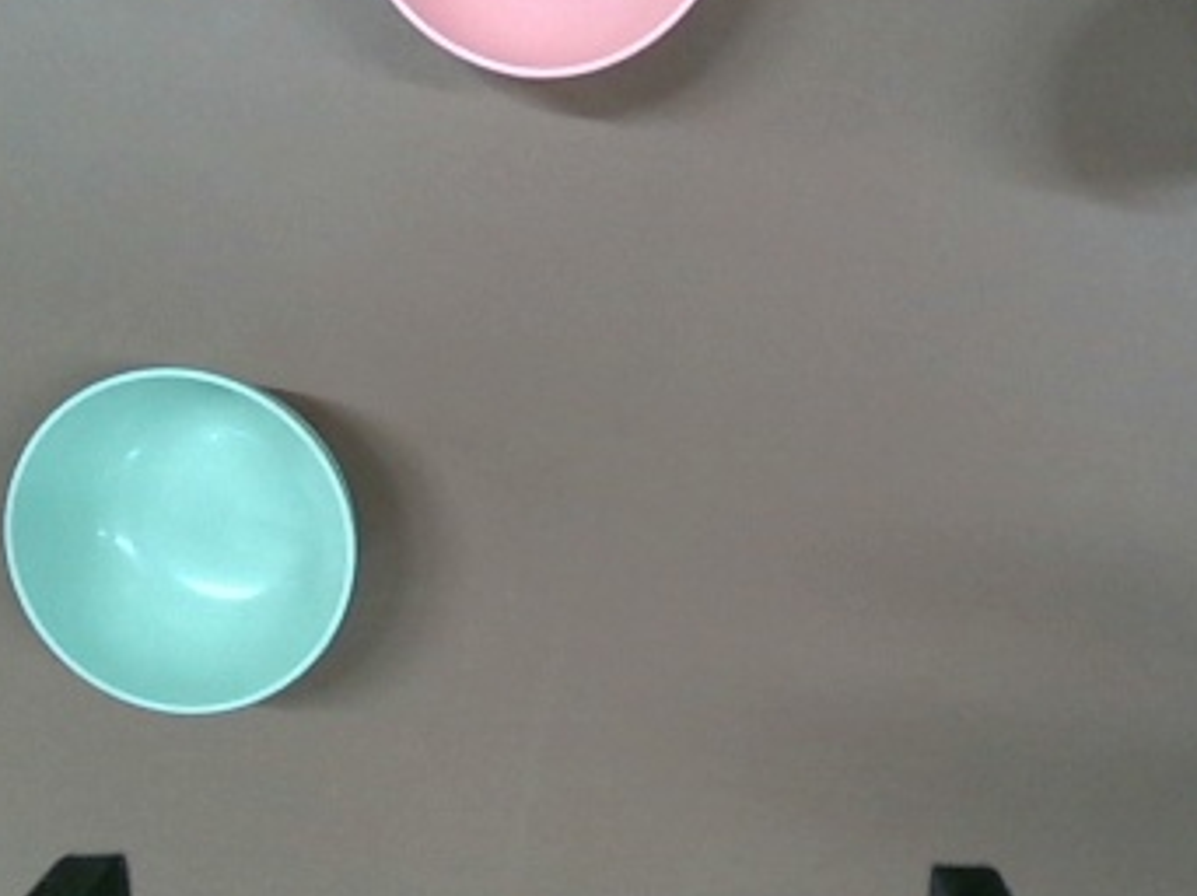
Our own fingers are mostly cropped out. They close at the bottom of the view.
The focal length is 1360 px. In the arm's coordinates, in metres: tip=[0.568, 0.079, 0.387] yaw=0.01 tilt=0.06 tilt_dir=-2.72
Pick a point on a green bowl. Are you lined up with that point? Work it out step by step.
Green bowl: at (176, 526)
Where the gripper would land: (648, 414)
Gap right in the image ≈ -0.196 m
Gap up in the image ≈ -0.046 m
Image right, in the arm's axes = (cos(yaw), sin(yaw)) = (cos(0.01), sin(0.01)) = (1.000, 0.010)
Image up, in the arm's axes = (-sin(yaw), cos(yaw)) = (-0.010, 1.000)
Move = gap right × image right + gap up × image up = -0.196 × (1.000, 0.010) + (-0.046) × (-0.010, 1.000) = (-0.196, -0.048) m
New position = tip + move = (0.568, 0.079) + (-0.196, -0.048) = (0.372, 0.031) m
Distance to move = √((-0.196)² + (-0.048)²) = 0.202 m
Lined up (within 0.02 m)? 0.202 ≥ 0.02, so no
